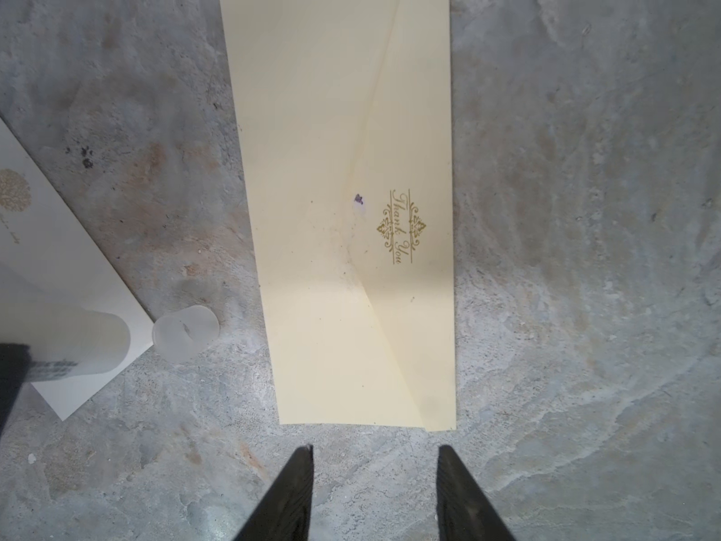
The distance between the lens and point <132, 273> is 19.5 centimeters.
Point <353, 195> sits 16.4 centimeters from the camera.
Point <379, 446> is at a depth of 18.5 centimeters.
The distance between the lens and point <345, 334> is 17.5 centimeters.
Of point <131, 206> and point <298, 48>, the one sitting further away is point <131, 206>.
The z-distance from the camera to point <44, 158> is 19.3 centimeters.
The distance separating point <345, 334> and point <379, 446> is roughly 7.3 centimeters.
